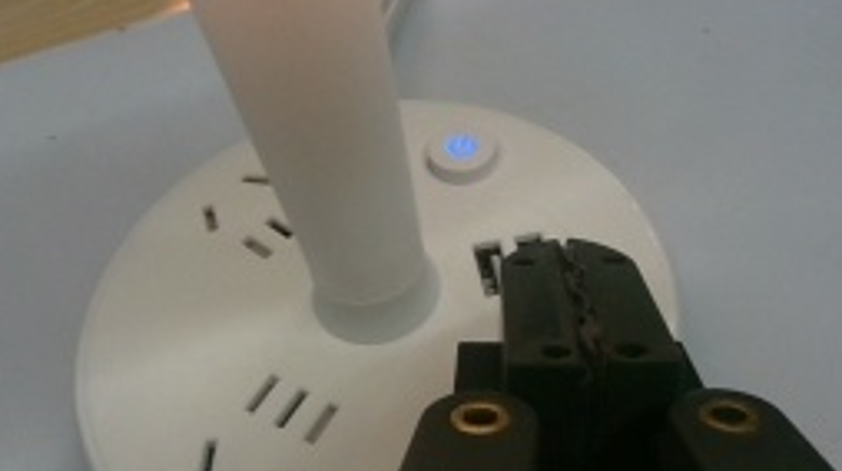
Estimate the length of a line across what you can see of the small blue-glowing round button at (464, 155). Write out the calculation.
Actual size ≈ 1.5 cm
Edges: (425, 155), (495, 155)
Size in the image = 495 - 425 = 70 px
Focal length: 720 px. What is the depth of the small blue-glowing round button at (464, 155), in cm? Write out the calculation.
Depth = focal length · actual size / size in the image = 720 · 1.5 / 70 = 15.4 cm
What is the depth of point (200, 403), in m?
0.126
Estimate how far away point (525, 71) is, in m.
0.224
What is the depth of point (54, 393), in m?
0.161
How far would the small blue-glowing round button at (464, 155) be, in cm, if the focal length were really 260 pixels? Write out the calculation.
Depth = focal length · actual size / size in the image = 260 · 1.5 / 70 = 5.6 cm
